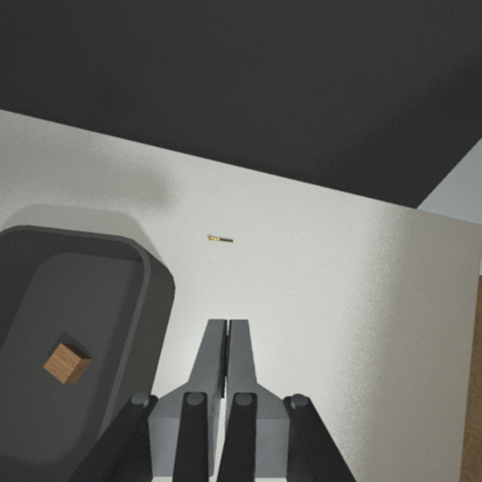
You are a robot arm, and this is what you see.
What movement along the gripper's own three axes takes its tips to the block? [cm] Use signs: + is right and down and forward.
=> -19, 14, 17
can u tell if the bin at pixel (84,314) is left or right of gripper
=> left
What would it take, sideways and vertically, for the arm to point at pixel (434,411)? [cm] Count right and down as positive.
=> 20, 16
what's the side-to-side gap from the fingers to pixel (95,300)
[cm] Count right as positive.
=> -18
